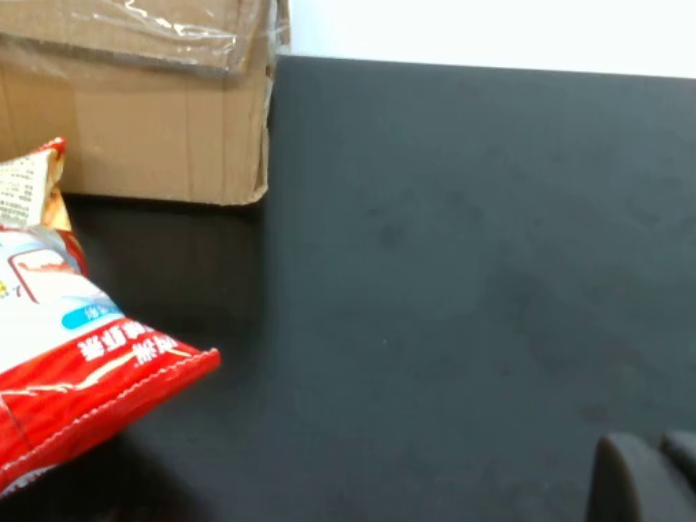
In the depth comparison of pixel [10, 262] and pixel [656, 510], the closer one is pixel [656, 510].
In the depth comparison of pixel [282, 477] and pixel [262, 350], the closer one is pixel [282, 477].
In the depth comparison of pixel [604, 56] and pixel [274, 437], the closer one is pixel [274, 437].
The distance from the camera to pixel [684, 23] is 65 cm.
